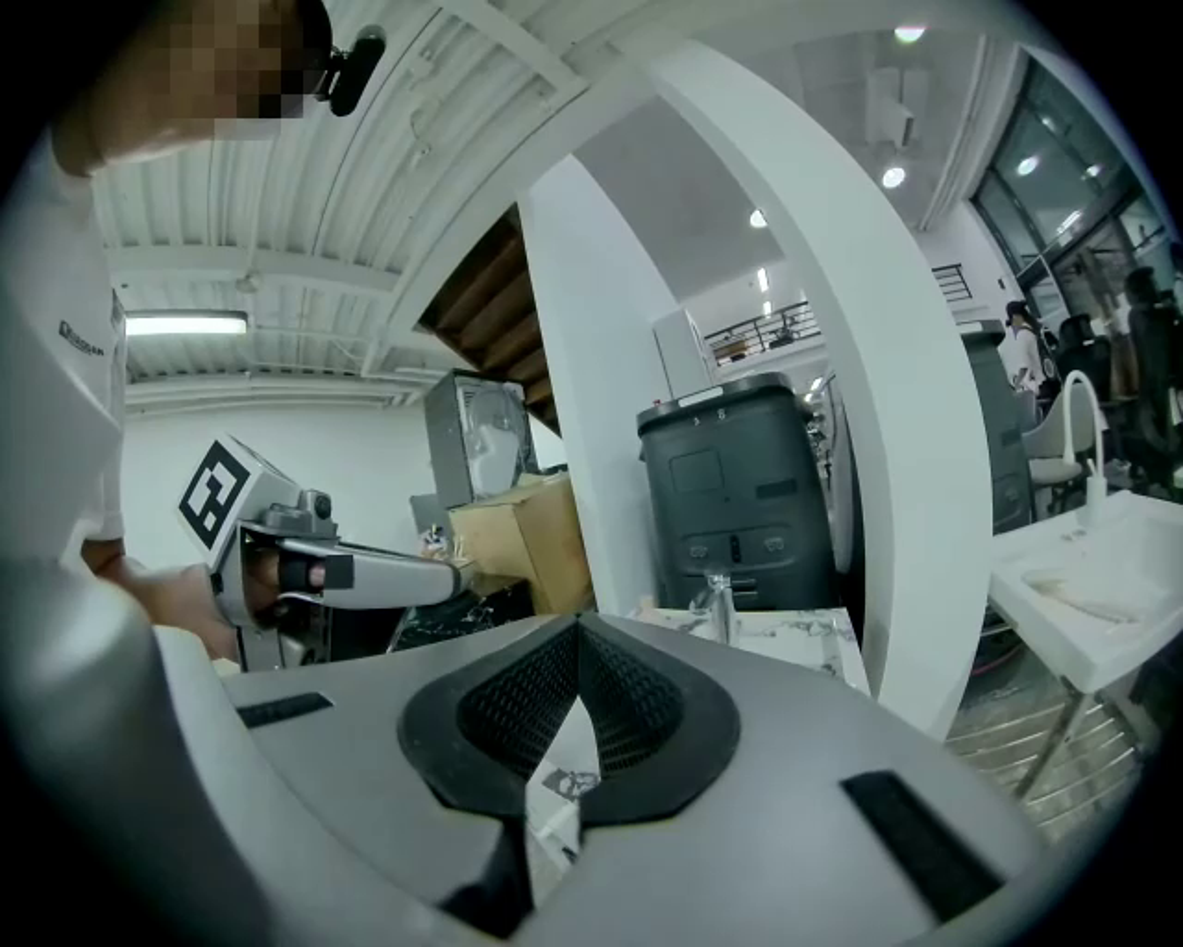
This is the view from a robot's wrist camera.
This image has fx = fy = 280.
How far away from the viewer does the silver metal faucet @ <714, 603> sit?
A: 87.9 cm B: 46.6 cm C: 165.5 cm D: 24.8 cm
B

